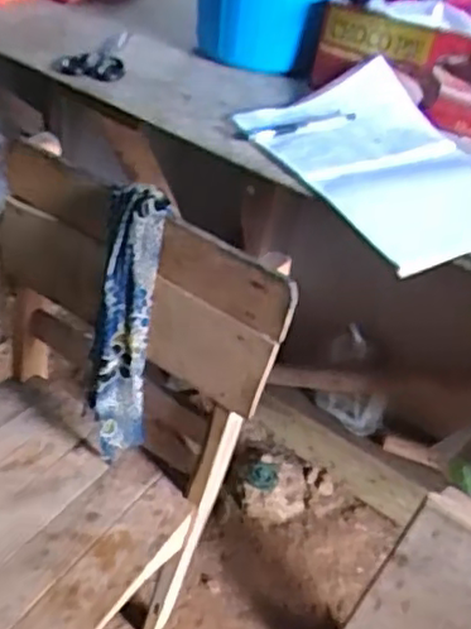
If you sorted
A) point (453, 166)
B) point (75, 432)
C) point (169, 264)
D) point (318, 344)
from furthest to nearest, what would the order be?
1. point (318, 344)
2. point (75, 432)
3. point (453, 166)
4. point (169, 264)

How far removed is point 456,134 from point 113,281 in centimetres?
45.9

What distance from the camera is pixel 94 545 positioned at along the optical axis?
0.89 m

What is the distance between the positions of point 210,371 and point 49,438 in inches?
12.20

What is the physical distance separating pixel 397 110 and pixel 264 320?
13.52 inches

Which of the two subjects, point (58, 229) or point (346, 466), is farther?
point (346, 466)

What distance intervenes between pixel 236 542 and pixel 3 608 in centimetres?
71.6

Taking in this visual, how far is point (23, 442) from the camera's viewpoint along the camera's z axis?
992mm

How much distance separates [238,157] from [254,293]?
0.17 meters

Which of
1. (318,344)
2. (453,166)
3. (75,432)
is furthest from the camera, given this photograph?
(318,344)

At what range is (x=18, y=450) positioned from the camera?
3.212 ft

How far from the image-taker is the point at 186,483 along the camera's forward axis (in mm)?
994

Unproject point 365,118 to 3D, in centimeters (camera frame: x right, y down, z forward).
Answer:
(15.0, -23.3, 93.7)

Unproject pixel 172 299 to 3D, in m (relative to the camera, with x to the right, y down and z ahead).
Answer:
(-0.072, -0.015, 0.813)

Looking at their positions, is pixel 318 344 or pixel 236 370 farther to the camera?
pixel 318 344

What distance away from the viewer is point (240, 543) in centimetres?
144.9

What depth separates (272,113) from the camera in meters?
0.93

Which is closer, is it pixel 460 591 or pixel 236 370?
pixel 236 370

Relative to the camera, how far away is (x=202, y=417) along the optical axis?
2.955ft

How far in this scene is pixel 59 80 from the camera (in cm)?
96.8

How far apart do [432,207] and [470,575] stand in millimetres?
557

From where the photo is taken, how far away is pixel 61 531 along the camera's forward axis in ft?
2.94

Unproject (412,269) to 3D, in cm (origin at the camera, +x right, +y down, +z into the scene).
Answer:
(15.6, -3.8, 70.2)
